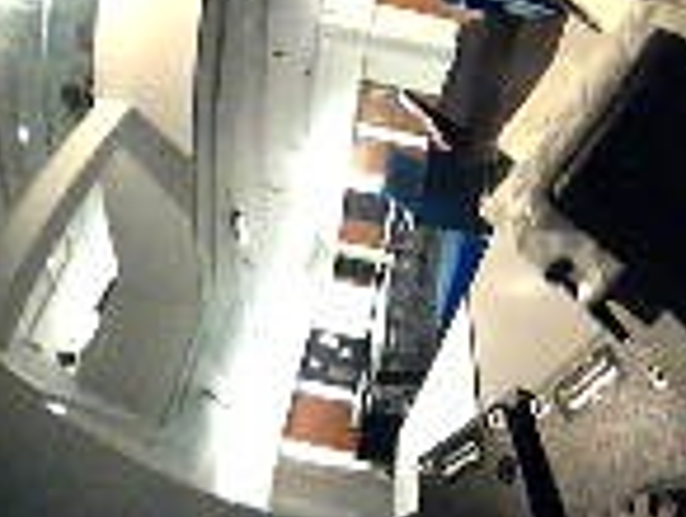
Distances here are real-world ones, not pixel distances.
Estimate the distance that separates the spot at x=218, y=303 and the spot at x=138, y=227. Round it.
5 feet
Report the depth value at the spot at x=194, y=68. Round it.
11 feet
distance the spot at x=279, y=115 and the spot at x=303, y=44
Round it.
4 feet
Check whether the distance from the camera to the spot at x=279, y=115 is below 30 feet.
yes
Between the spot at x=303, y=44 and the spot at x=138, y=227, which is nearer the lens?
the spot at x=138, y=227
